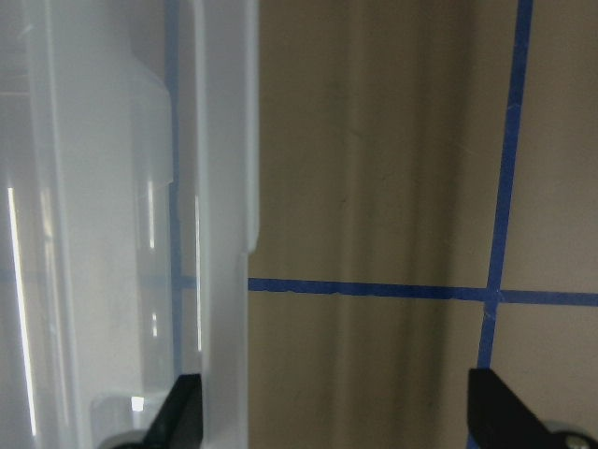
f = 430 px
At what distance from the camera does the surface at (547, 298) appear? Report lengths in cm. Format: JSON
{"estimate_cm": 32.1}
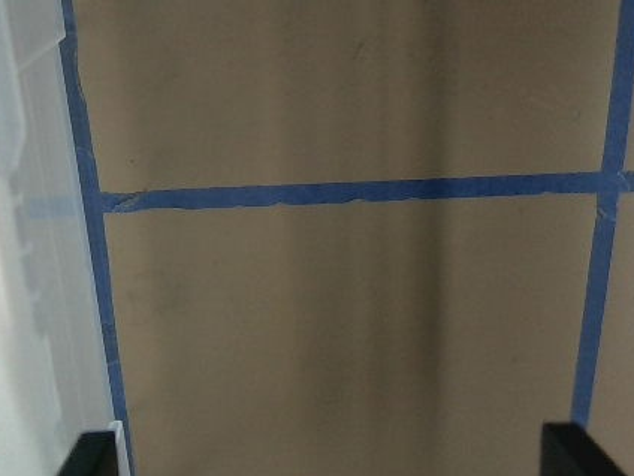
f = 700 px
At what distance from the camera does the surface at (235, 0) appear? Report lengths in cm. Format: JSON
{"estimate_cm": 28.0}
